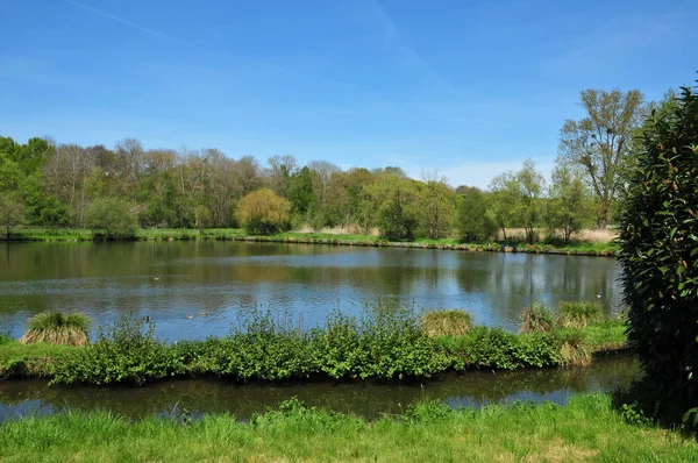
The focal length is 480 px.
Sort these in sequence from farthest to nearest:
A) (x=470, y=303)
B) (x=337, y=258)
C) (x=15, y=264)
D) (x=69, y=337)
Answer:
(x=337, y=258) → (x=15, y=264) → (x=470, y=303) → (x=69, y=337)

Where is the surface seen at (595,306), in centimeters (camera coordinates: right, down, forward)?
(887, 271, 1722)

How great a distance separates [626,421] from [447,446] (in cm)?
270

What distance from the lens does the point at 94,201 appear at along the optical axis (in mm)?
67125

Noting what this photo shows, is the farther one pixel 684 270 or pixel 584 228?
pixel 584 228

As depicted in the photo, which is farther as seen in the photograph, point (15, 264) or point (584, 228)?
point (584, 228)

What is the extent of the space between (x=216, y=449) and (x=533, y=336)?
10657mm

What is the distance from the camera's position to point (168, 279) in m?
31.0

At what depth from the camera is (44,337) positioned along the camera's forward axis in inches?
557

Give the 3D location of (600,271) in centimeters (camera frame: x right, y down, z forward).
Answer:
(1883, 300, 3569)

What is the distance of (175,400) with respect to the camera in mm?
11109

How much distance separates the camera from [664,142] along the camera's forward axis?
6426mm

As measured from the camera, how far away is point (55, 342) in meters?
14.0

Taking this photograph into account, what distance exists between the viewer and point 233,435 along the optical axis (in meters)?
6.68

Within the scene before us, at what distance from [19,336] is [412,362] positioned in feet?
43.8

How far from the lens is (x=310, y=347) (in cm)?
1235

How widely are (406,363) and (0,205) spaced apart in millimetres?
66237

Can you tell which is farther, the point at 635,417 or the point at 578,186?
the point at 578,186

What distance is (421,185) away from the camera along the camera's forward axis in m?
72.6

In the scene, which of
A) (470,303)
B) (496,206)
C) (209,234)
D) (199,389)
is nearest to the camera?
(199,389)

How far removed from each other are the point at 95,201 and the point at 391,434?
69.9m

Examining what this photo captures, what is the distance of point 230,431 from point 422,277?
26.7 metres

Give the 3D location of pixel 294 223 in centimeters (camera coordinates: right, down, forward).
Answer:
(-892, -125, 7869)
